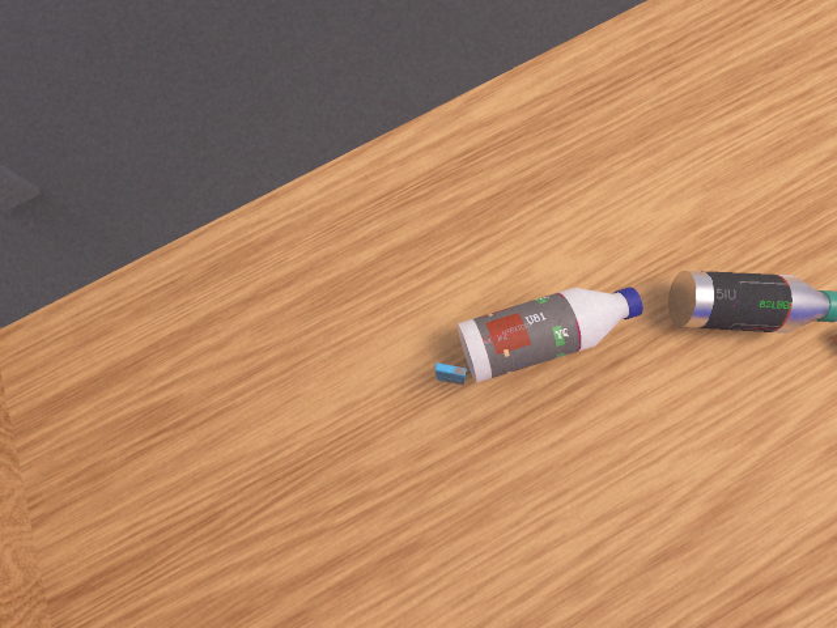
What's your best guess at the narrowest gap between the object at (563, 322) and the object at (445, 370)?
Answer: roughly 7 mm
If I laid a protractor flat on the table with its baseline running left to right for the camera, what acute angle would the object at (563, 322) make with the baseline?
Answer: roughly 16°
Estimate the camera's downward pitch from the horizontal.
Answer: roughly 72°
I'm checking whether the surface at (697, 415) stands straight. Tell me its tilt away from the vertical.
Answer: roughly 90°
